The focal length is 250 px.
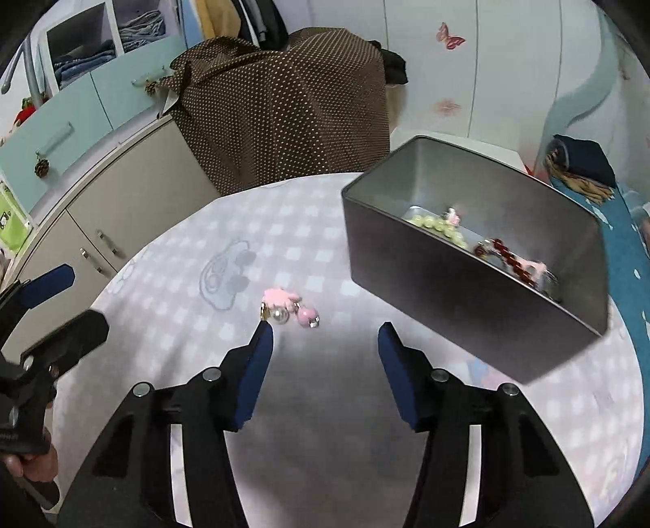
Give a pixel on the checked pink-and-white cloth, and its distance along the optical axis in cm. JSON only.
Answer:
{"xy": [171, 309], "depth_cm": 17.5}

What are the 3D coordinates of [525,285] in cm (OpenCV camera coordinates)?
(7.4, 0.8, 7.0)

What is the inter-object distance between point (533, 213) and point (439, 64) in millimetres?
1097

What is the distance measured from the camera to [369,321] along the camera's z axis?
148 millimetres

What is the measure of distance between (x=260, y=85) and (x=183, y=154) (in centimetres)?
39.8

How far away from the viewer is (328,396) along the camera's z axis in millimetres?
123

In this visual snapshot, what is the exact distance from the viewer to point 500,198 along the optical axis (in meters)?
0.14

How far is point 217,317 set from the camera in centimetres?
16.5

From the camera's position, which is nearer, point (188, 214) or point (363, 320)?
point (363, 320)

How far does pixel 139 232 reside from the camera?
1.989ft

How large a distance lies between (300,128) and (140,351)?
49.7 centimetres

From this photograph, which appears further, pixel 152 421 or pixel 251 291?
pixel 251 291

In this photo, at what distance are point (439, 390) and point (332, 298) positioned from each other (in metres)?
0.10

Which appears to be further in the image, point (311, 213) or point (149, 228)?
point (149, 228)

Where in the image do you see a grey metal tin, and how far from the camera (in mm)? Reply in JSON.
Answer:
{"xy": [467, 292], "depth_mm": 96}

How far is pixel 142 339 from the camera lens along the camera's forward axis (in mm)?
159

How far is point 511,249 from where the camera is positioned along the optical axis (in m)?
0.15

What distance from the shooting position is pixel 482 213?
156 mm

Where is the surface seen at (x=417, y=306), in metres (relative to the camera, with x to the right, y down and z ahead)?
(0.052, 0.024, 0.133)
